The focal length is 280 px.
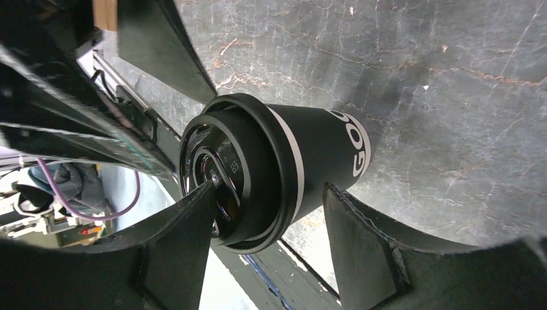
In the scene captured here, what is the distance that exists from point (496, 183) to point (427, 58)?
0.085 metres

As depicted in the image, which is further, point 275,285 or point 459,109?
point 275,285

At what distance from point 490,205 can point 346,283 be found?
12.0 cm

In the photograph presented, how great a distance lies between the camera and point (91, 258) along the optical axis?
1.83 inches

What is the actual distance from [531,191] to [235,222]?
15.9 centimetres

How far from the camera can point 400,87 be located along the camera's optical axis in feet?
0.621

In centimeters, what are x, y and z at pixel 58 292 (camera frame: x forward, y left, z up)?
(4.4, 3.4, -2.2)

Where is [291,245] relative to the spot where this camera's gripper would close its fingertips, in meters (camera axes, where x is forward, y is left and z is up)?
(0.144, -0.022, -0.078)

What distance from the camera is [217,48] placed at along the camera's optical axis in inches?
13.07

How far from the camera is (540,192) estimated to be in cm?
14.7

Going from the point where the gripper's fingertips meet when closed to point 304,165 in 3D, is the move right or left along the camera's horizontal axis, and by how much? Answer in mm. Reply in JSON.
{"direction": "right", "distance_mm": 18}

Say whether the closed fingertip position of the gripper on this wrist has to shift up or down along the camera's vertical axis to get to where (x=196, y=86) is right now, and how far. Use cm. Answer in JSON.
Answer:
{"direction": "up", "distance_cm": 6.6}

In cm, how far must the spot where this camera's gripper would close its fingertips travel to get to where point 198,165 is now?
4.2

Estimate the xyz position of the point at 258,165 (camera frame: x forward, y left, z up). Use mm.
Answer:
(129, 6, -4)

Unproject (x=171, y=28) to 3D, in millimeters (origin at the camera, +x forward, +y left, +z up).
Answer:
(167, 60, 77)

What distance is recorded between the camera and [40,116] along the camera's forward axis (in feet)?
0.423

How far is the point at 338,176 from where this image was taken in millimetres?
171

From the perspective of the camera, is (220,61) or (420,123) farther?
(220,61)

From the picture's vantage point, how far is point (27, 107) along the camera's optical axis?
0.128m

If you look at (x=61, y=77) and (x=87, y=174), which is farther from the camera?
(x=87, y=174)

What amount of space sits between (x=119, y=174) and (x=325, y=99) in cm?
66.1

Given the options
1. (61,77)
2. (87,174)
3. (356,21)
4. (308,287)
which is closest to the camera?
(61,77)

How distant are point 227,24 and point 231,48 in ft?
0.089

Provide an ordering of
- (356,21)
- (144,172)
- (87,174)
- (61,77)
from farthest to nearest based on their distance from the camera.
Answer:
(87,174), (356,21), (144,172), (61,77)

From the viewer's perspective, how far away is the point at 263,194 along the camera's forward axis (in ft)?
0.429

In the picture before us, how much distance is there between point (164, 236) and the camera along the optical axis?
78mm
